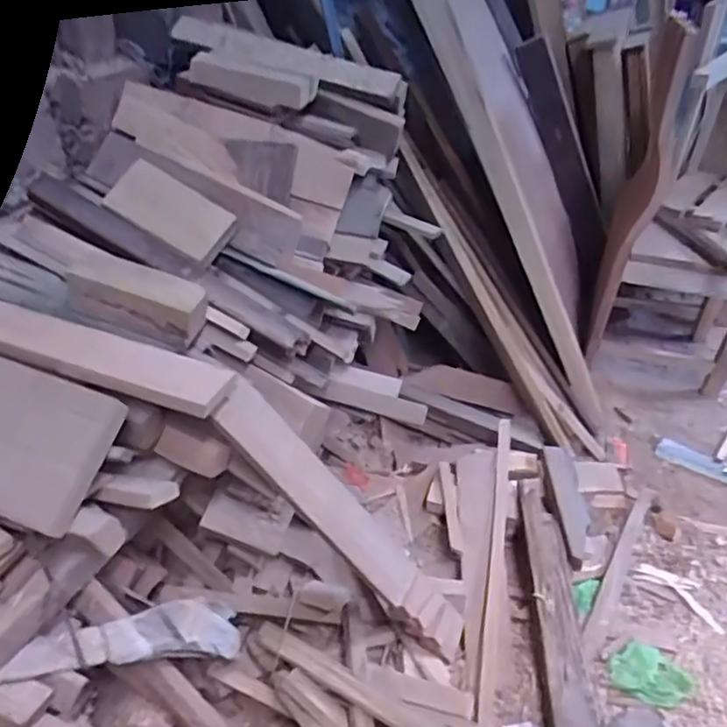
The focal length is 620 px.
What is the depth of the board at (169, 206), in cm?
110.5
